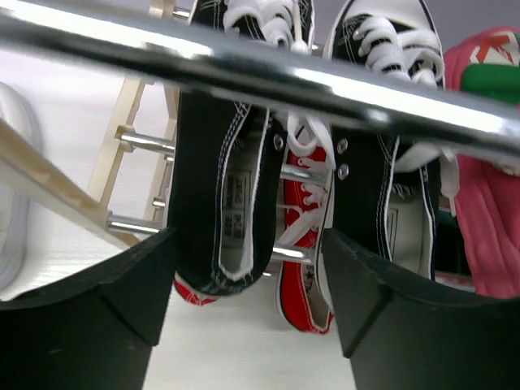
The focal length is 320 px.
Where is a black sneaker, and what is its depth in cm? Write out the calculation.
Pixel: (226, 176)
Edges: (171, 191), (275, 202)
Size in the image = sqrt((275 - 171)^2 + (202 - 191)^2) = 105 px
Actual size: about 4.8 cm
Depth = focal length * actual size / size in the image = 320 * 4.8 / 105 = 14.6 cm
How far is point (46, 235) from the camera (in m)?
0.354
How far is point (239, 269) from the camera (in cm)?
12.9
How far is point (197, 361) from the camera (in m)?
0.345
